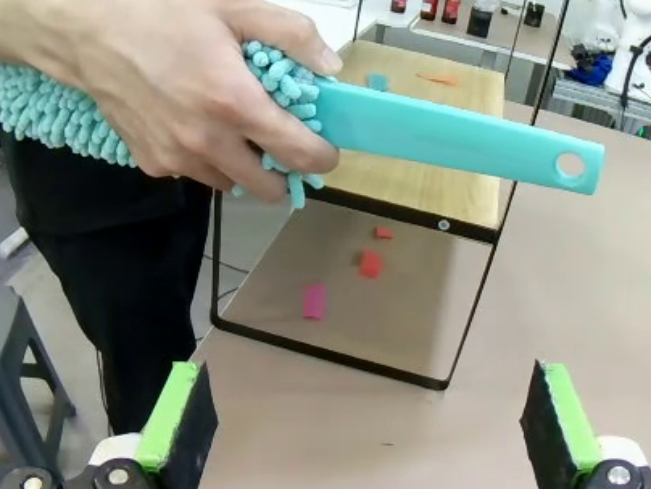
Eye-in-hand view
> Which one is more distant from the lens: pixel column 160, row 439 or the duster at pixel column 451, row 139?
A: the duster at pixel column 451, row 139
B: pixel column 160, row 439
A
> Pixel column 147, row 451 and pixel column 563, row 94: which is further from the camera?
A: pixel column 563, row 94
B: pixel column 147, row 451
A
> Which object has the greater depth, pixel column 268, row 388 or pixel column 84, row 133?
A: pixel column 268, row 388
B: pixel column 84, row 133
A
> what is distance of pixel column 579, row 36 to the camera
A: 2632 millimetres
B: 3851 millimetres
A
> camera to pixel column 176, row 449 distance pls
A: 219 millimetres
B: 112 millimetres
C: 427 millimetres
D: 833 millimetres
B
